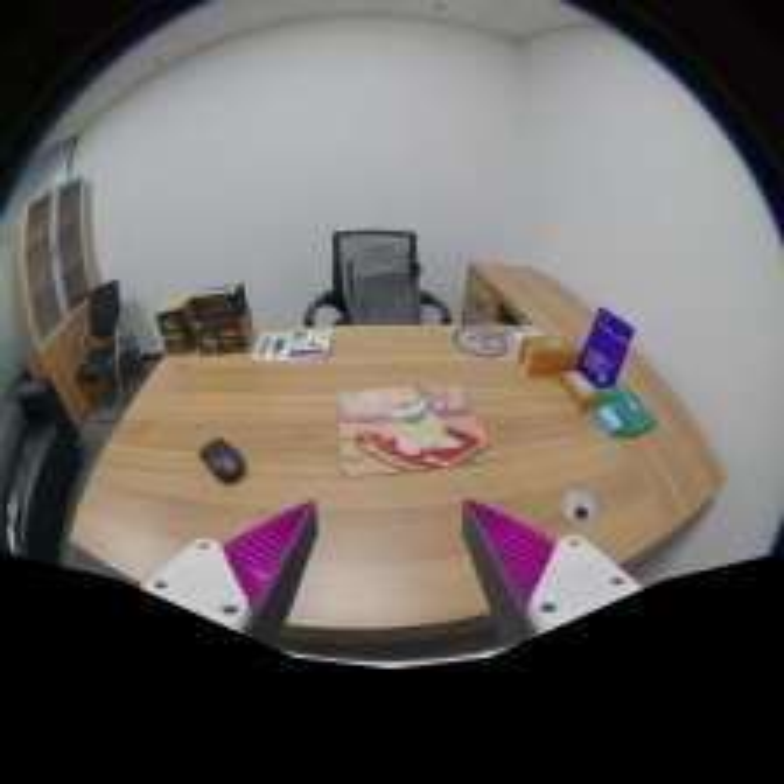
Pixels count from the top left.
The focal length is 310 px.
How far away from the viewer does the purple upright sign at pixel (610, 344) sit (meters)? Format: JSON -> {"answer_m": 0.621}
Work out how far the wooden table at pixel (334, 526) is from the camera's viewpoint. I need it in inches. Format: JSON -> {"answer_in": 15.6}
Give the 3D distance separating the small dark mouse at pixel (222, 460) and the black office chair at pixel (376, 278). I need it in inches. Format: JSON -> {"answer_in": 43.4}
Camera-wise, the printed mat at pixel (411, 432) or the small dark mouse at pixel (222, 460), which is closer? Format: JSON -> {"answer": "small dark mouse"}
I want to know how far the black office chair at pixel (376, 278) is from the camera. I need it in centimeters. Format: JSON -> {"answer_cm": 132.1}
